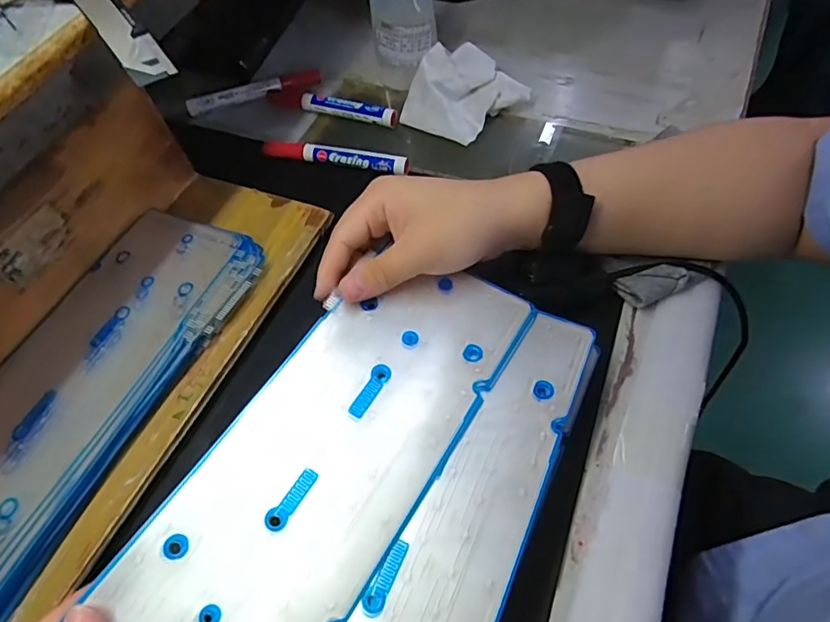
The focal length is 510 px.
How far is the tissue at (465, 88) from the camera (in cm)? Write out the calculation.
Edges: (420, 61), (529, 99)
Actual span across the view ≈ 11.1 cm
Span in pixels = √((529 − 420)² + (99 − 61)²) = 115 px
Depth = focal length × actual span ÷ span in pixels = 510 × 11.1 ÷ 115 = 49.2 cm
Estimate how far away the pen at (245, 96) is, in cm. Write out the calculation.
Edges: (186, 109), (321, 75)
Actual span across the view ≈ 14.5 cm
Span in pixels = √((321 − 186)² + (109 − 75)²) = 139 px
Depth = focal length × actual span ÷ span in pixels = 510 × 14.5 ÷ 139 = 53.2 cm
